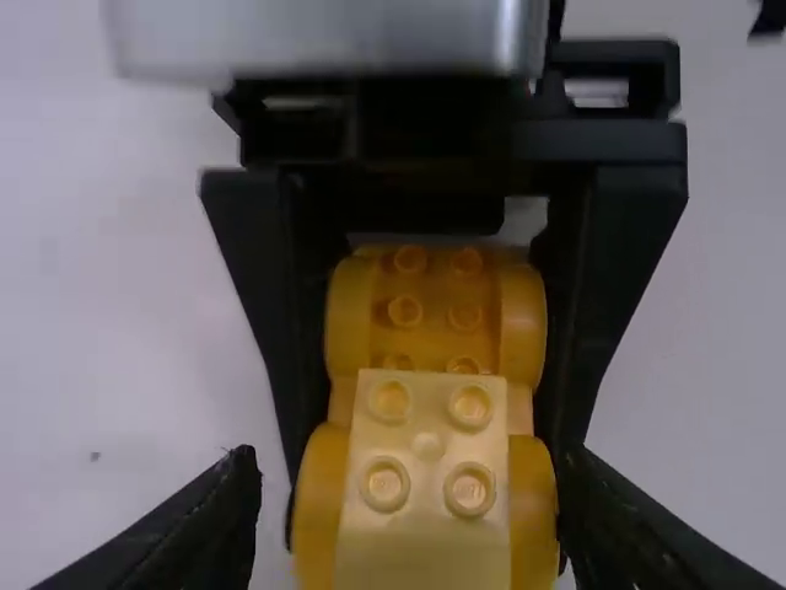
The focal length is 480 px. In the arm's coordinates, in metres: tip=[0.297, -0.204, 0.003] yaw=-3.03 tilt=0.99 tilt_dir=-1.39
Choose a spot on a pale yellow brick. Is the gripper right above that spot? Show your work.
Pale yellow brick: at (424, 430)
Spot straight below the gripper: (406, 473)
Offset right in the image ≈ 0.004 m
Offset up in the image ≈ 0.008 m
Image right, in the arm's axes = (cos(yaw), sin(yaw)) = (cos(-3.03), sin(-3.03)) = (-0.994, -0.111)
Image up, in the arm's axes = (-sin(yaw), cos(yaw)) = (0.111, -0.994)
Move = offset right · image right + offset up · image up = 0.004 · (-0.994, -0.111) + 0.008 · (0.111, -0.994) = (-0.003, -0.008) m
Target = tip + move = (0.297, -0.204) + (-0.003, -0.008) = (0.294, -0.212) m
Distance to move = √((-0.003)² + (-0.008)²) = 0.009 m
Lined up (within 0.02 m)? 0.009 < 0.02, so yes
